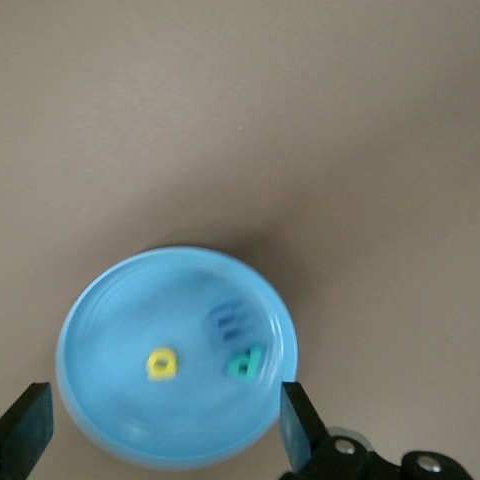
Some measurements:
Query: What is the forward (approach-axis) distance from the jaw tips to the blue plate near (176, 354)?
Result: 16.9 centimetres
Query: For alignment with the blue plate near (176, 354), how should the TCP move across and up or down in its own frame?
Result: Left: 0.4 centimetres, then down: 4.9 centimetres
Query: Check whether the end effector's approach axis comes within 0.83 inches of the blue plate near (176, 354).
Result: No
